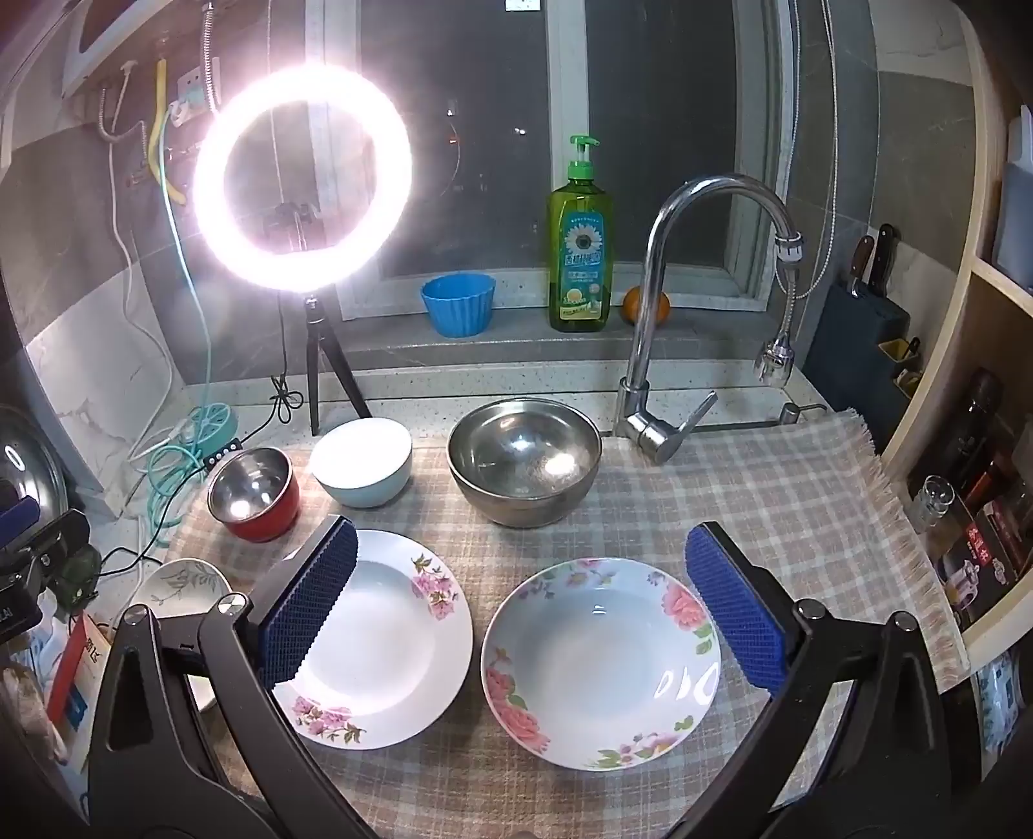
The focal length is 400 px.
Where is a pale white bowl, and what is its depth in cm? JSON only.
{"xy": [363, 461], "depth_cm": 36.9}
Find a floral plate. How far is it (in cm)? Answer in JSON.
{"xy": [600, 659], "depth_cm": 26.5}
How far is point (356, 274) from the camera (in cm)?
60.7
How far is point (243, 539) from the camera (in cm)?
32.7
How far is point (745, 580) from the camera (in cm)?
7.6
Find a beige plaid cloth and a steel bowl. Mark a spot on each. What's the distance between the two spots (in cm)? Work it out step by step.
Beige plaid cloth: at (805, 499), depth: about 36.8 cm
Steel bowl: at (521, 458), depth: about 40.5 cm
Offset in the image plane: about 33.7 cm
Depth offset = 40.5 - 36.8 = 3.7 cm
Straight-line distance = sqrt(offset in the image plane^2 + depth offset^2) = sqrt(33.7^2 + 3.7^2) = 33.9 cm
